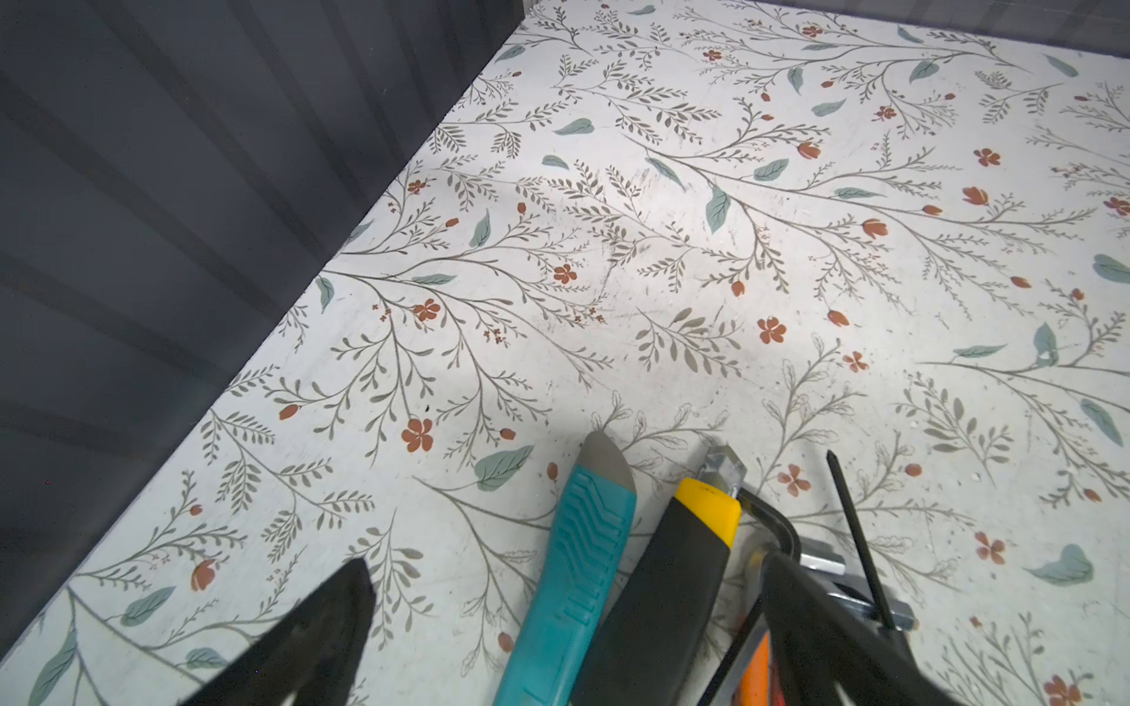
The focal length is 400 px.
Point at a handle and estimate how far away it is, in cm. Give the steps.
Pixel: (598, 503)
Opposite edges: (539, 586), (602, 607)
Apparent size = sqrt((602 - 539)^2 + (607 - 586)^2) = 66 px
Real size: about 2.8 cm
Depth = focal length * real size / apparent size = 400 * 2.8 / 66 = 17.0 cm
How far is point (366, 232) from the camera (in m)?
0.28
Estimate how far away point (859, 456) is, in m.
0.20
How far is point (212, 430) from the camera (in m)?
0.23
